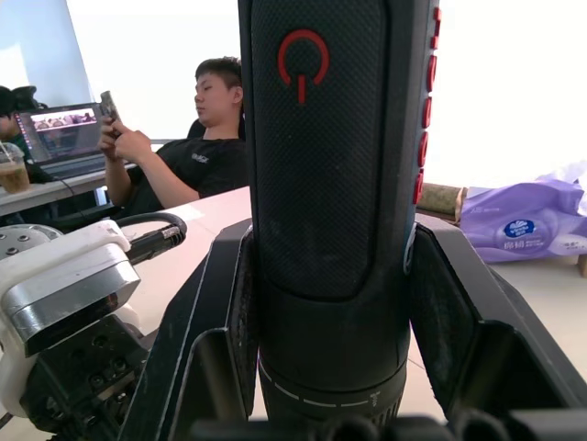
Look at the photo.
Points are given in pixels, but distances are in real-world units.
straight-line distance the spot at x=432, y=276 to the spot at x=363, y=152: 0.028 m.
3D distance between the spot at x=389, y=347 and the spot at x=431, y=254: 0.024 m.
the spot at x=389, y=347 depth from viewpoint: 0.079 m.
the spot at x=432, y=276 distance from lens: 0.070 m.
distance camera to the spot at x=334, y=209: 0.066 m.
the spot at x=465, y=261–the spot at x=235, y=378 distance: 0.047 m.
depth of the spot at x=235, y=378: 0.062 m.
